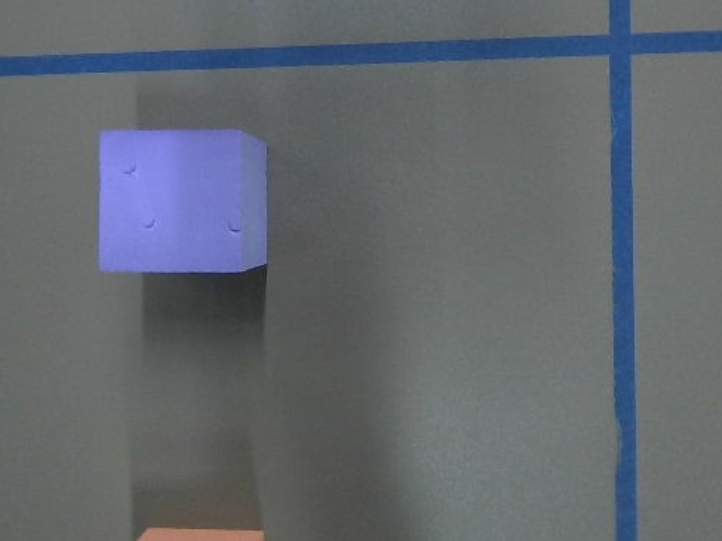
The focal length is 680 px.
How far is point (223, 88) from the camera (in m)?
0.346
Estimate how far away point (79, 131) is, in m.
0.352
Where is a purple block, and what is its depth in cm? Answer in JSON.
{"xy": [184, 209], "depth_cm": 28.6}
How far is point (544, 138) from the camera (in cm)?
33.4
